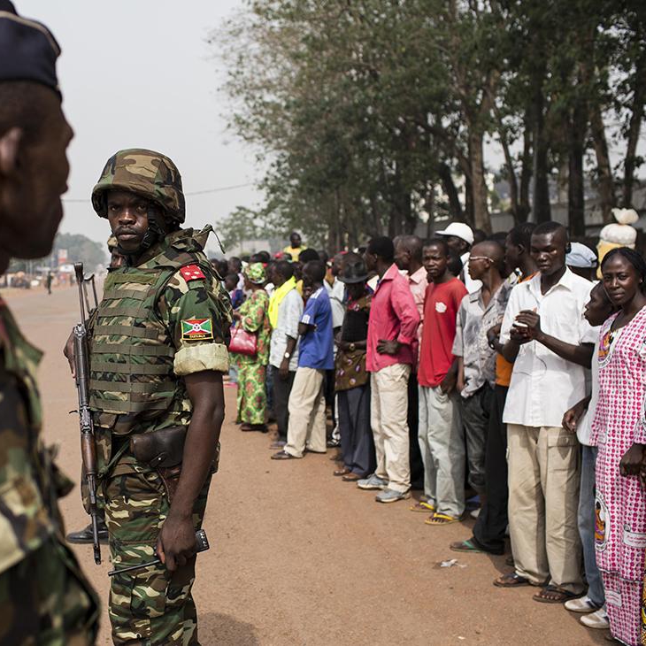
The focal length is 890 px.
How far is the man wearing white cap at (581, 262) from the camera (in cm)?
549.6
